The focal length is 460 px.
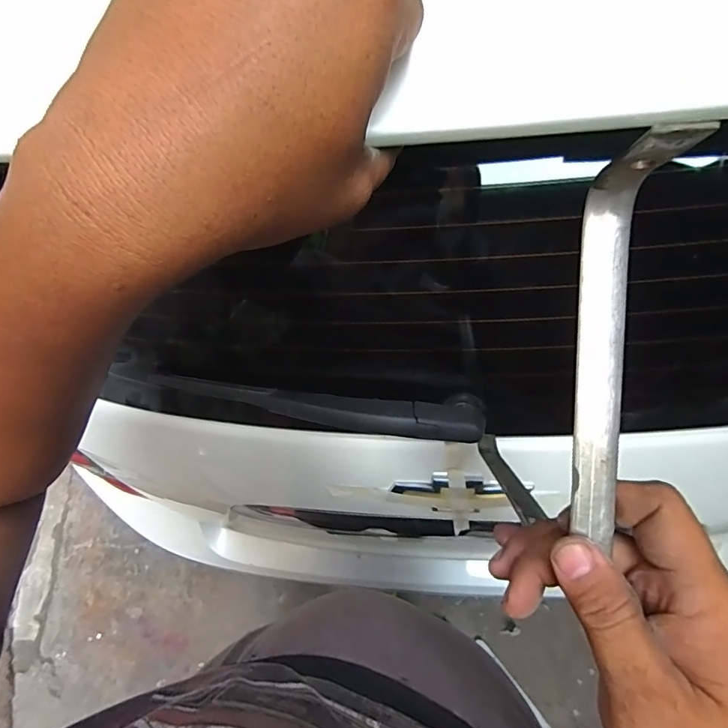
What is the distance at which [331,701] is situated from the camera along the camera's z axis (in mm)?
285

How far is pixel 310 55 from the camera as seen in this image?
119 millimetres

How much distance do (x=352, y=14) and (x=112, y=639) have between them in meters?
1.764

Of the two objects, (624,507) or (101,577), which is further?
(101,577)

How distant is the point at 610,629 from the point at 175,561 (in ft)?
5.132

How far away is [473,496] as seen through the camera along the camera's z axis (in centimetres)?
53.9

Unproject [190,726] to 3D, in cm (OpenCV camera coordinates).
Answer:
(-8.8, 18.1, 23.0)

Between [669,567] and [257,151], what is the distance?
0.231 meters

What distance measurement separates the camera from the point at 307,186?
14.0cm

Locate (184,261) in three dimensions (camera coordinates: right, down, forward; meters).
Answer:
(-0.055, -0.031, 0.133)

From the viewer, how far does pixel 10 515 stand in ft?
0.780

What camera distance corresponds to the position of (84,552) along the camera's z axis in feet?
4.964

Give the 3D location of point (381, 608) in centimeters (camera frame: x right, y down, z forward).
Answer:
(1.4, 21.4, 41.4)

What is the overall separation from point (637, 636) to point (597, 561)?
0.029 metres

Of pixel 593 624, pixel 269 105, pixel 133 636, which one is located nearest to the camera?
pixel 269 105

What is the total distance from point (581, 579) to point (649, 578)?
1.13 inches

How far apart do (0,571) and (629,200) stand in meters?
0.344

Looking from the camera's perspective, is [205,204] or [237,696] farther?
[237,696]

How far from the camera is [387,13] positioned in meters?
0.124

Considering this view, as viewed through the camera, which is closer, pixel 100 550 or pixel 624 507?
pixel 624 507

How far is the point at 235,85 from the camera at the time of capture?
0.381 feet

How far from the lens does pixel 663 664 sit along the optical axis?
0.194 m

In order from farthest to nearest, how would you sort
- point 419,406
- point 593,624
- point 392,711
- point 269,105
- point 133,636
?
point 133,636 → point 419,406 → point 392,711 → point 593,624 → point 269,105
